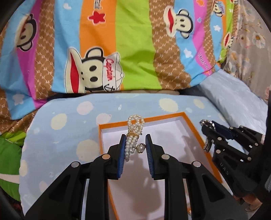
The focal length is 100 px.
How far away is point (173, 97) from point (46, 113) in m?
0.407

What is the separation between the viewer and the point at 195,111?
300mm

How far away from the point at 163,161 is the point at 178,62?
1.462ft

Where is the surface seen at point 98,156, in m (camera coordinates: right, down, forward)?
(-0.071, 0.088, 0.177)

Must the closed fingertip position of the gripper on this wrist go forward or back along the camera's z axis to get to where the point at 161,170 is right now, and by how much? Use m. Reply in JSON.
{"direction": "back", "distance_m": 0.066}

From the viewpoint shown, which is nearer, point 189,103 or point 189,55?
point 189,103

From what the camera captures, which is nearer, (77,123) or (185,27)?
(77,123)

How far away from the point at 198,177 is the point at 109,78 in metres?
0.352

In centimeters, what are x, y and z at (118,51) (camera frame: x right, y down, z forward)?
(-5.8, -20.6, 32.0)

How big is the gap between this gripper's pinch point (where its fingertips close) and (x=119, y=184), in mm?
97

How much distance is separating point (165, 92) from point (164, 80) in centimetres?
4.8

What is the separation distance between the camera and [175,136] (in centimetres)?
22.7

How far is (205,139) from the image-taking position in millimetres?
226

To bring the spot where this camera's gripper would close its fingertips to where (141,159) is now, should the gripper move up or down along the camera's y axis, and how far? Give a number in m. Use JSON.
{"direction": "down", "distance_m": 0.059}

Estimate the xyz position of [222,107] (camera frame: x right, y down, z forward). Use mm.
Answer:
(337, -10, 300)

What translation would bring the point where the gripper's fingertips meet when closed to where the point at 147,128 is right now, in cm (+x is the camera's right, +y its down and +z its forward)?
(2.9, 0.8, 10.4)

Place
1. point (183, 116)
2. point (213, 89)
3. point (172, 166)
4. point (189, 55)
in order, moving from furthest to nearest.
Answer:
point (189, 55), point (213, 89), point (183, 116), point (172, 166)

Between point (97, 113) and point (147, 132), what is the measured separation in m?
0.129

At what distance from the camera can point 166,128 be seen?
0.788ft

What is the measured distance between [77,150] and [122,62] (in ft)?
1.013

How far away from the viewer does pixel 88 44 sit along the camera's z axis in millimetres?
269

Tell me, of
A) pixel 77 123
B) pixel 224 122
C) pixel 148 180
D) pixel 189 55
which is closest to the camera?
pixel 148 180

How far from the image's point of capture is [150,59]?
369 mm

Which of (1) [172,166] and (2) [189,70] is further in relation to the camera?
(2) [189,70]

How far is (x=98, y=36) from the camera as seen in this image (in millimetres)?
275

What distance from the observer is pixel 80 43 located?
0.252m

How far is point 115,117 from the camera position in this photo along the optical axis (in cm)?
24.7
